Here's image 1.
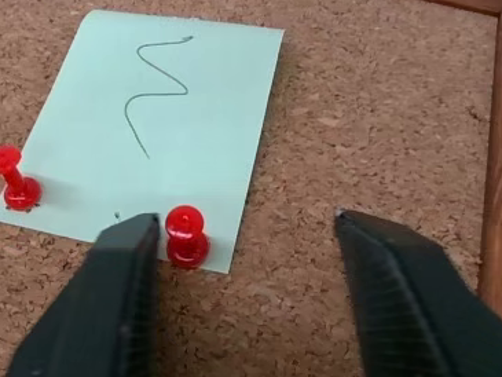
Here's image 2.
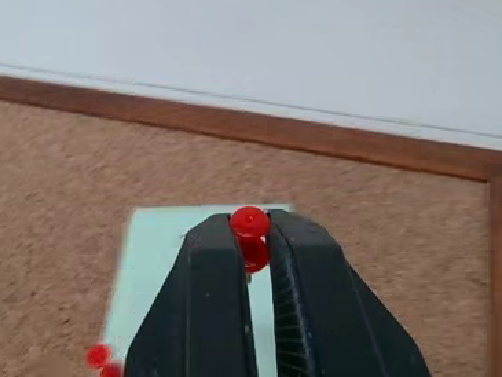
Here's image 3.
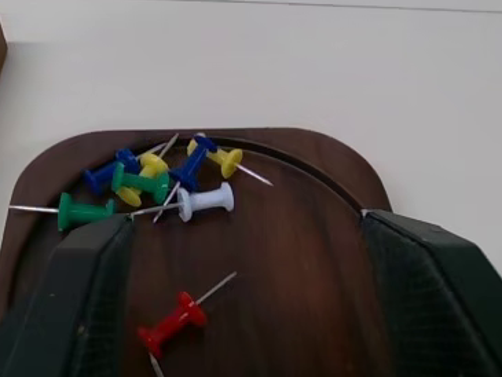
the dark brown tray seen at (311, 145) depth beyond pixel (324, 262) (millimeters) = 21
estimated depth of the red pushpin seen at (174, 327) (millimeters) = 119
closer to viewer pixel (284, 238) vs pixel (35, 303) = pixel (35, 303)
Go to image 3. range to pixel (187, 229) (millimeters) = 137
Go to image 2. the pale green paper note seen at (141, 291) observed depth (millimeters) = 160
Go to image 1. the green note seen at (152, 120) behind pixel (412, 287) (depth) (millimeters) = 50
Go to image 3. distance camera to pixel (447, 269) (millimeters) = 75
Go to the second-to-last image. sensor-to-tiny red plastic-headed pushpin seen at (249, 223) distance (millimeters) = 97
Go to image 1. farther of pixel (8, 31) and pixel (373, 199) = pixel (8, 31)
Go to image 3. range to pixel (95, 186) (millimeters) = 135
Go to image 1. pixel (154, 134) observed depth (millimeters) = 120
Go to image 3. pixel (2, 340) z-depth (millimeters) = 62
